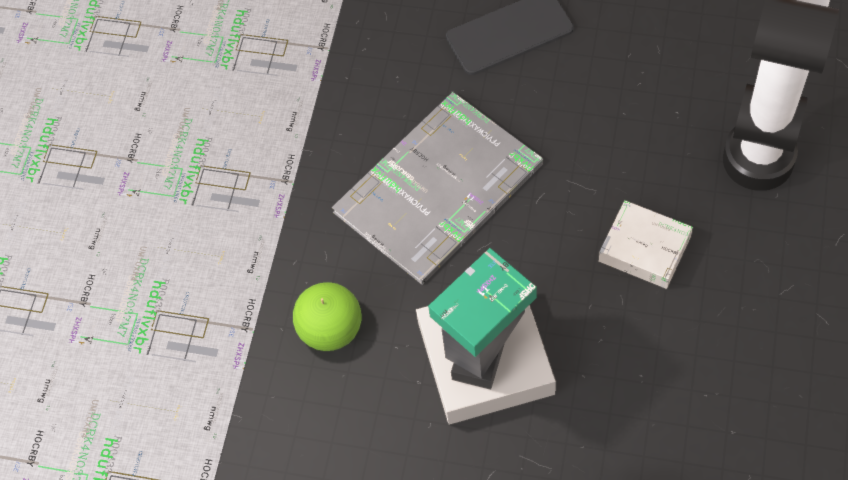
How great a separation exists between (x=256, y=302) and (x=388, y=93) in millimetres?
743

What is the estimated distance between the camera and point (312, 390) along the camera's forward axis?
1.602m

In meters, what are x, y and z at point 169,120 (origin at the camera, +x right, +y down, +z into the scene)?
(-0.459, -0.215, 2.597)

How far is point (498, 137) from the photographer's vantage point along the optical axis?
5.648 ft

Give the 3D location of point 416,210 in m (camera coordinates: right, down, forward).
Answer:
(-0.009, -0.034, 1.683)

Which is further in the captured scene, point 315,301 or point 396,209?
point 396,209

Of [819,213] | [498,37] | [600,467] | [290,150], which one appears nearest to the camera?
[600,467]

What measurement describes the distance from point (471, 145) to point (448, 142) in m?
0.028

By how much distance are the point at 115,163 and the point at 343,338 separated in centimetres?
111.2

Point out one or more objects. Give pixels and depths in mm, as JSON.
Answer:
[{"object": "book", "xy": [437, 187], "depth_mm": 1695}]

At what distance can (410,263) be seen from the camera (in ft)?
5.420

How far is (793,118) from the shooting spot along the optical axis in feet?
5.172

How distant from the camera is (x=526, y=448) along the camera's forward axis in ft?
5.102

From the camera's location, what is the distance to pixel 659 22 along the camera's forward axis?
1.798m

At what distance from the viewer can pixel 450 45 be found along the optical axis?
1.797m

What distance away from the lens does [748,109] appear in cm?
158.6

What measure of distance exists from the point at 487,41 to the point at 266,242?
2.634 feet

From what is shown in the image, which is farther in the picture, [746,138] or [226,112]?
[226,112]
